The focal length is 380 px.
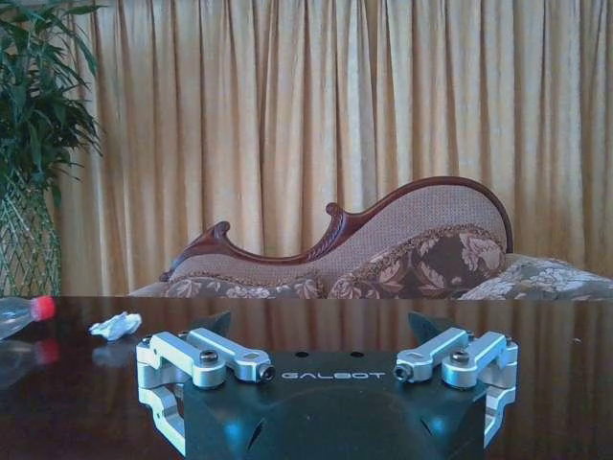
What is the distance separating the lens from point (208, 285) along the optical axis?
5.417 ft

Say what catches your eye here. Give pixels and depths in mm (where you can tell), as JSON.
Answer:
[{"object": "scrap", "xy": [116, 327], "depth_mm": 479}, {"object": "bottle", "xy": [19, 312], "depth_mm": 497}, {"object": "tabletop", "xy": [536, 335]}]

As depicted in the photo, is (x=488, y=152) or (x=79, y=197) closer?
(x=488, y=152)

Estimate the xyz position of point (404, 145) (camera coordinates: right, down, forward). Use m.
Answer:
(0.620, -0.531, 2.271)

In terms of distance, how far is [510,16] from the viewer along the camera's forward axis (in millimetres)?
2151

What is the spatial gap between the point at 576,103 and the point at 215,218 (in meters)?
2.244

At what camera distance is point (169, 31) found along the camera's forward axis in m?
2.399

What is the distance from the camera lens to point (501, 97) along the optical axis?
7.164 feet

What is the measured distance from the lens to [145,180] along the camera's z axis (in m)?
2.503

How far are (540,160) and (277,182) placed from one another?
1589 mm

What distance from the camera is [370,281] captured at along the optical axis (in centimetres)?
153.3

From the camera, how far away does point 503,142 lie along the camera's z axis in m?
2.192

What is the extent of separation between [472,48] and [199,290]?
205.4cm

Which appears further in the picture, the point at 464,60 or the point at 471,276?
the point at 464,60

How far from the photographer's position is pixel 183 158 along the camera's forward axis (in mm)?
2459

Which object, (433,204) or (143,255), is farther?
(143,255)

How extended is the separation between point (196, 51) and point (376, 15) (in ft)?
3.765

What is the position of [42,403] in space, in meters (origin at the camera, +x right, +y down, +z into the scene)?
(-0.234, 0.154, 0.334)
